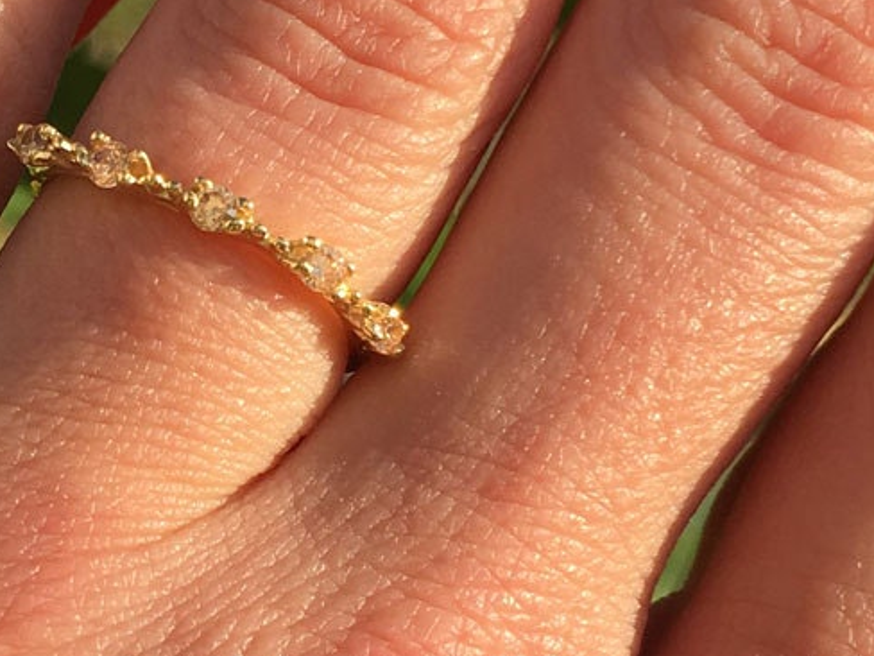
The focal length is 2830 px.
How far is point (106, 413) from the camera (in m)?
0.143
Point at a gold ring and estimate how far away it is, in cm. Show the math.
Position in the image: (214, 221)
Edge pixels: (24, 124), (407, 325)
Apparent span = √((407 - 24)² + (325 - 124)²) = 433 px
Real span ≈ 2.2 cm
Distance from the camera = focal length · real span / apparent span = 2830 · 2.2 / 433 = 14.4 cm
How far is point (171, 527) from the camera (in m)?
0.143
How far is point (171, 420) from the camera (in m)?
0.143
